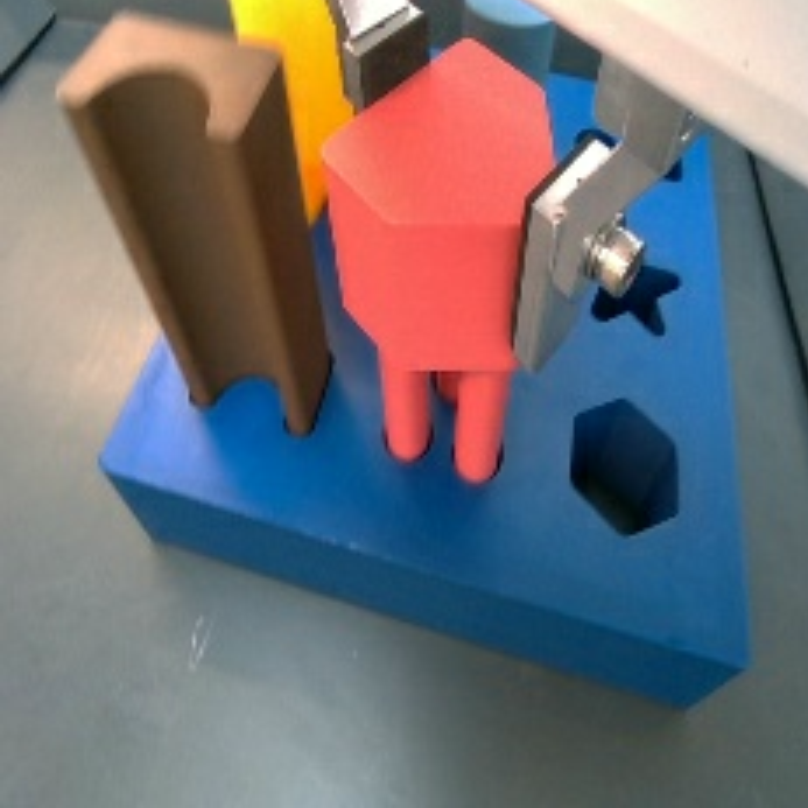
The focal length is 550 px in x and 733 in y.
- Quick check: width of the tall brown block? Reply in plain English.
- Around 5.0 cm, I'd say.
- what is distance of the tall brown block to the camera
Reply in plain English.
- Roughly 14.6 cm from the viewpoint.
